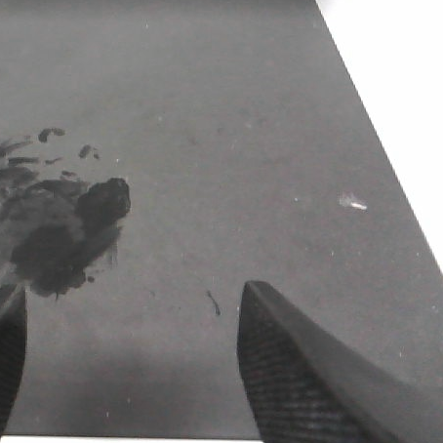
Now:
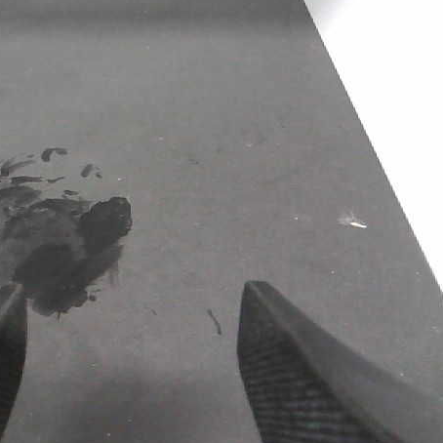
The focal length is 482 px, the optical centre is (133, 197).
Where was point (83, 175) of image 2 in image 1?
[81, 156]
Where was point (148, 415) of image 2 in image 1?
[147, 395]
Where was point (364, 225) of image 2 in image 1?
[364, 206]
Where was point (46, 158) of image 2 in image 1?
[43, 139]
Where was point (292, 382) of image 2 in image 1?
on the gripper
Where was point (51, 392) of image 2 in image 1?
[50, 373]
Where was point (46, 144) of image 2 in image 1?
[43, 125]
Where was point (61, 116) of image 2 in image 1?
[59, 96]
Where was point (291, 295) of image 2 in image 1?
[290, 276]
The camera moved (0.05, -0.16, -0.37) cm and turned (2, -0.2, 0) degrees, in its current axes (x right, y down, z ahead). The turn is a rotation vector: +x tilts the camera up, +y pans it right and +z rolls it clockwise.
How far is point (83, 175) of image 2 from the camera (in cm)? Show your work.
In image 1: (81, 156)
Lens distortion: small
With the camera's turn undone = (81, 156) rotated by (-2, 0.2, 0) degrees = (83, 173)
Disparity in y = 173 - 175 = -2 px, too small to triangulate
Depth ~ 38.9 cm
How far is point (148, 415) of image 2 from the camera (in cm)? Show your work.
In image 1: (147, 395)
Lens distortion: small
With the camera's turn undone = (147, 395) rotated by (-2, 0.2, 0) degrees = (149, 415)
Disparity in x = 149 - 148 = 1 px, too small to triangulate
Depth ~ 26.5 cm
